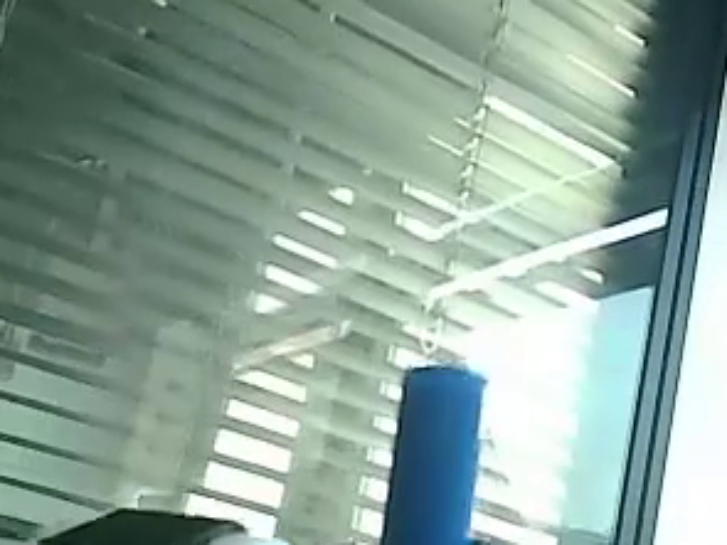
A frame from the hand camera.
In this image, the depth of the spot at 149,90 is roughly 71 cm.
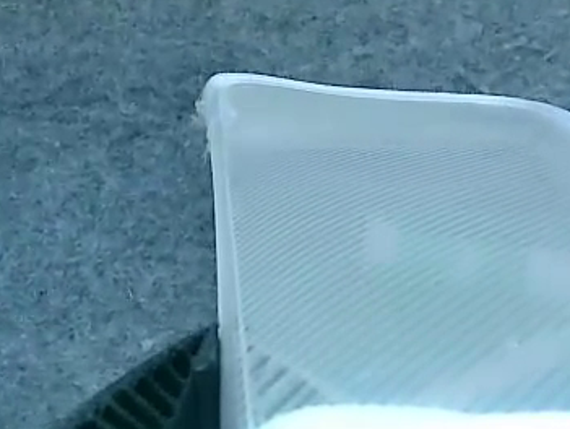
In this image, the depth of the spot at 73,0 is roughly 31 cm.
